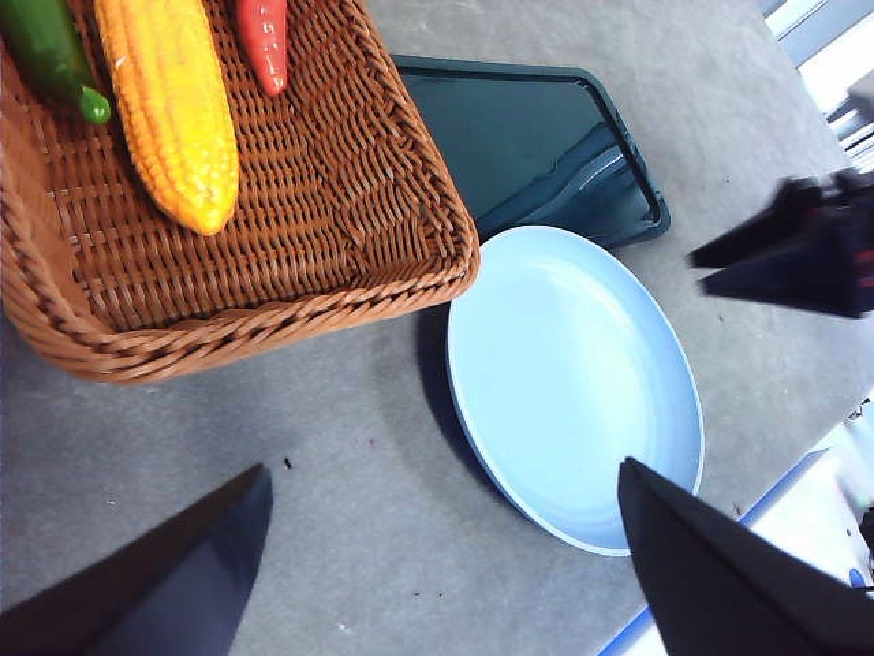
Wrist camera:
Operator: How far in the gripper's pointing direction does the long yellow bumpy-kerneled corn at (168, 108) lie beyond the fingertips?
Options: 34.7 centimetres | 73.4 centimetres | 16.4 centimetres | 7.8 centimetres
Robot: 16.4 centimetres
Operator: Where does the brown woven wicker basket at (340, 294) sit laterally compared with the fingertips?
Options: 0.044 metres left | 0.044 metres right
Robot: 0.044 metres left
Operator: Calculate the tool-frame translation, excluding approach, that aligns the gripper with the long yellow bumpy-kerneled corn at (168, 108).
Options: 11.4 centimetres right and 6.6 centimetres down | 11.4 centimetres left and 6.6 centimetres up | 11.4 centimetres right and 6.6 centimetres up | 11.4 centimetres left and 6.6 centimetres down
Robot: 11.4 centimetres left and 6.6 centimetres up
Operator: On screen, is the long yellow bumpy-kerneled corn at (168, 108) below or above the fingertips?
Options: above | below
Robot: above
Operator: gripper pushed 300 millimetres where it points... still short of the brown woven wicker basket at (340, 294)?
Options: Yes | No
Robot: No
